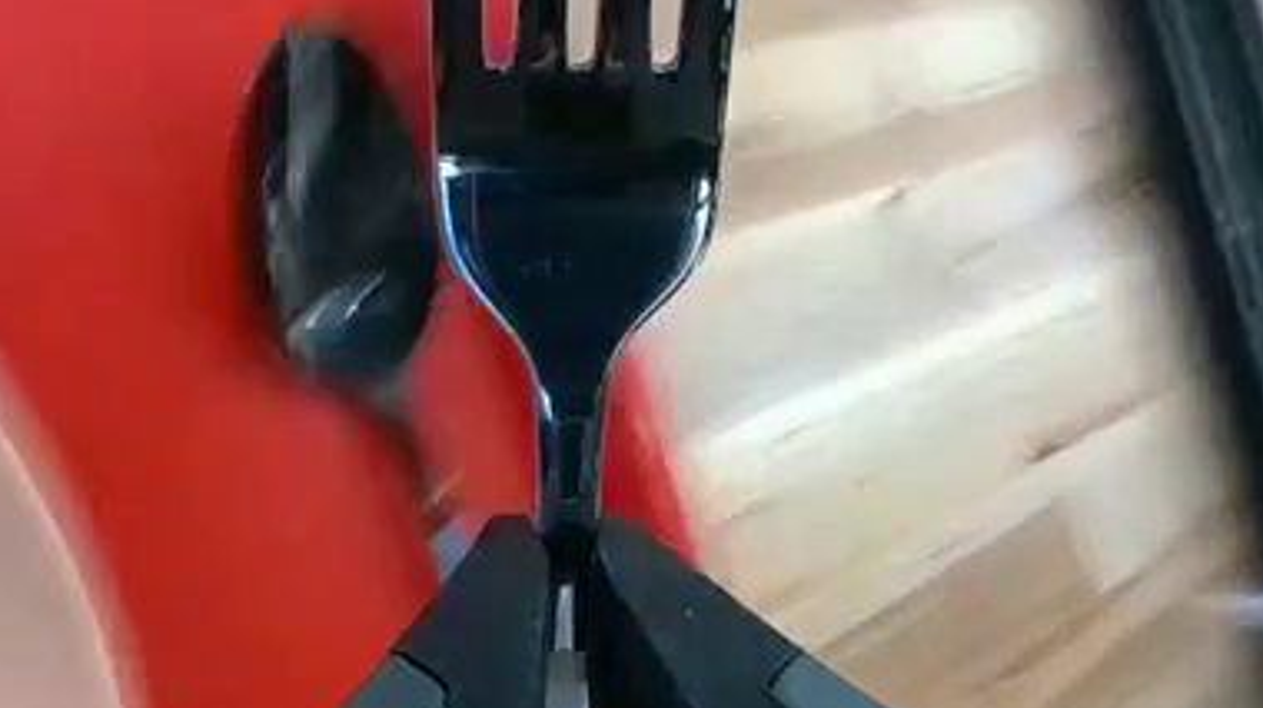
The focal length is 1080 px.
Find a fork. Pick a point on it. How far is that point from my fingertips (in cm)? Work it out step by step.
Where the fingertips would meet: at (572, 569), depth: about 11.0 cm
Fork: at (579, 141), depth: about 9.6 cm
Forward = object depth - fingertip depth = 9.6 - 11.0 = -1.4 cm
Right of the fingertips: about -0.1 cm
Down from the fingertips: about -4.0 cm
Total distance = sqrt(forward^2 + right^2 + down^2) = sqrt((-1.4)^2 + (-0.1)^2 + (-4.0)^2) = 4.2 cm
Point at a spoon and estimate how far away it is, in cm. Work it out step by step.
Location: (344, 224)
Edges: (262, 292), (434, 273)
Size in pixels = sqrt((434 - 262)^2 + (292 - 273)^2) = 173 px
Real size: about 3.1 cm
Depth = focal length * real size / size in pixels = 1080 * 3.1 / 173 = 19.4 cm
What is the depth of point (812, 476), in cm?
26.8
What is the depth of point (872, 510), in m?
0.276
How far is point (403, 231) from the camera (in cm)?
19.4
